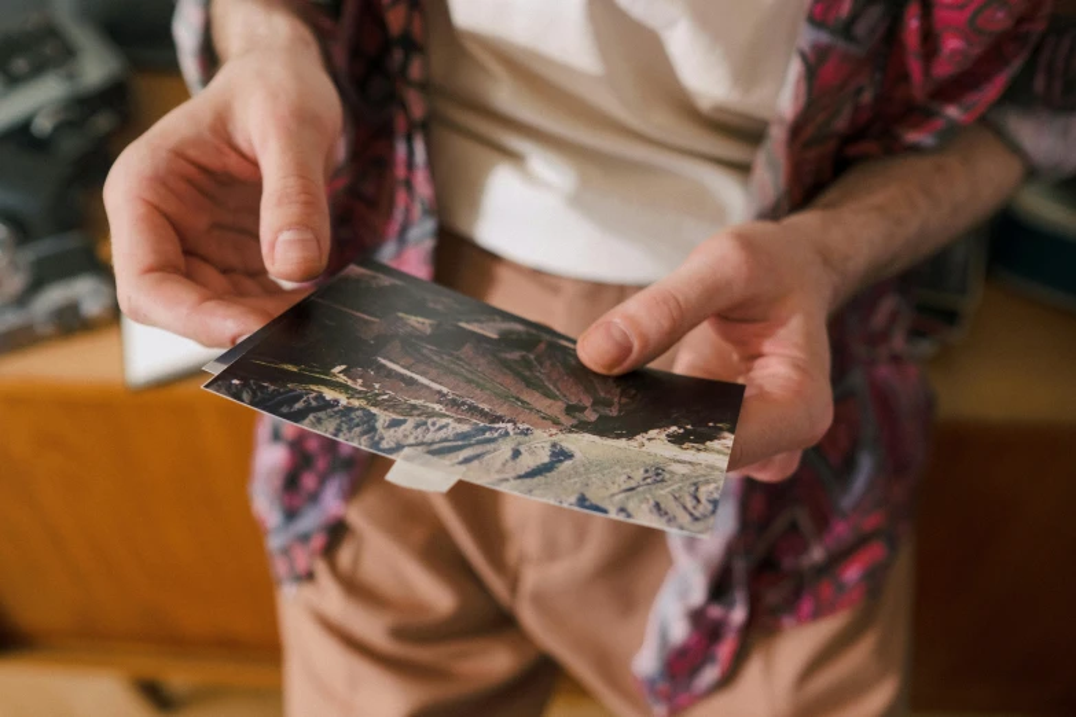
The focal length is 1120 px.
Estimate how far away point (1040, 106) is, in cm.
40.1
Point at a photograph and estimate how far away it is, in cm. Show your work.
Position in the image: (487, 399)
Opposite edges: (252, 337), (726, 464)
Span in the image = sqrt((726 - 252)^2 + (464 - 337)^2) = 491 px
Physical span ≈ 14.3 cm
Distance = focal length * physical span / span in the image = 1120 * 14.3 / 491 = 32.6 cm
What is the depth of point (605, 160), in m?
0.402
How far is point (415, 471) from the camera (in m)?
0.307
